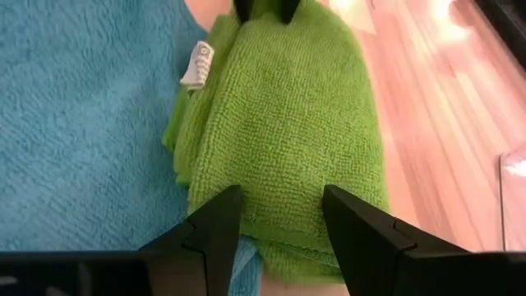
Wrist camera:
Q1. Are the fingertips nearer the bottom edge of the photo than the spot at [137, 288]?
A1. No.

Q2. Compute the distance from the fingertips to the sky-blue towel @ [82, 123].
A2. The fingertips are 8.7 centimeters from the sky-blue towel @ [82, 123].

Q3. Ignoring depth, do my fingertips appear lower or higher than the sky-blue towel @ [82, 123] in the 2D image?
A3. In the 2D image, the fingertips appear lower than the sky-blue towel @ [82, 123].

